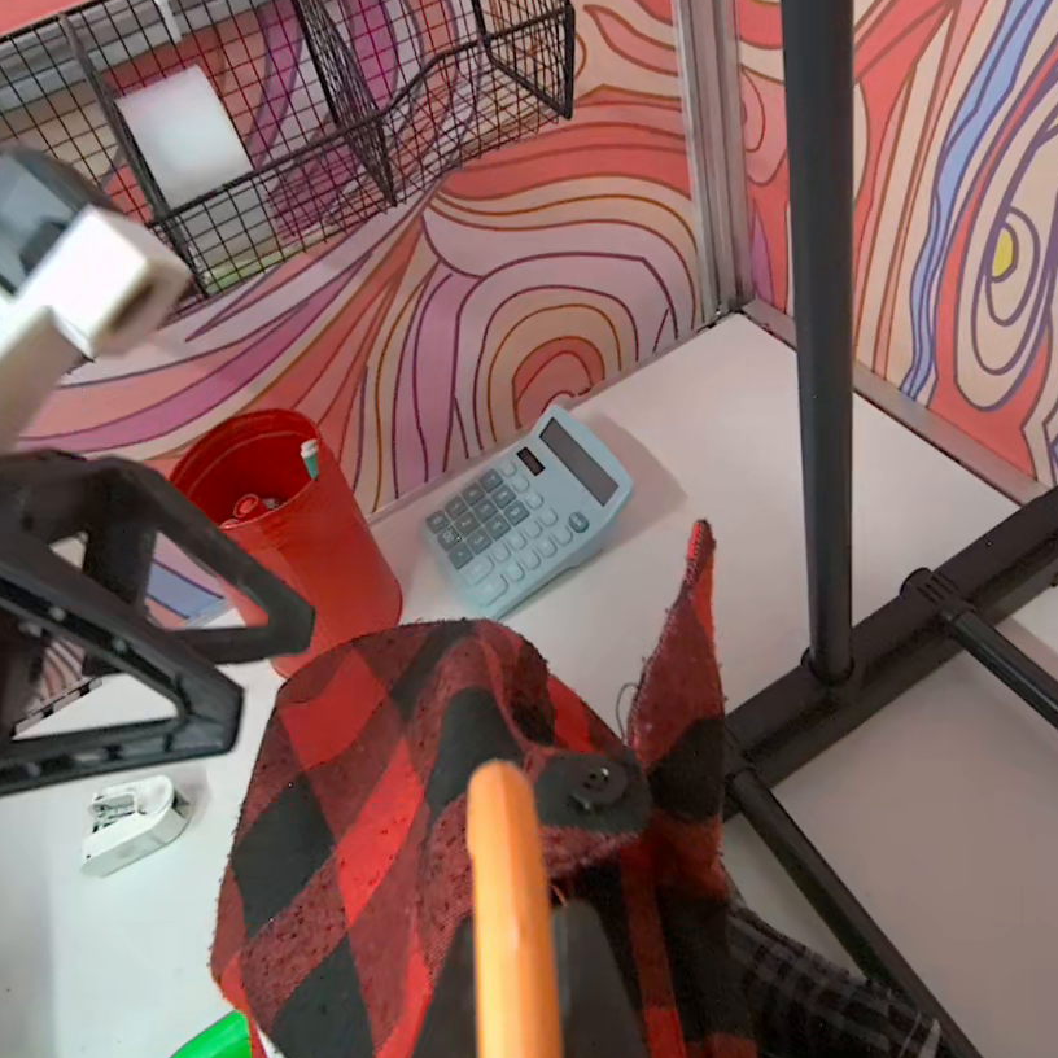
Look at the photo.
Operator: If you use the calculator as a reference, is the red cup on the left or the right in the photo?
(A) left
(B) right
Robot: (A)
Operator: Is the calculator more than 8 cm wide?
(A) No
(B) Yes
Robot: (B)
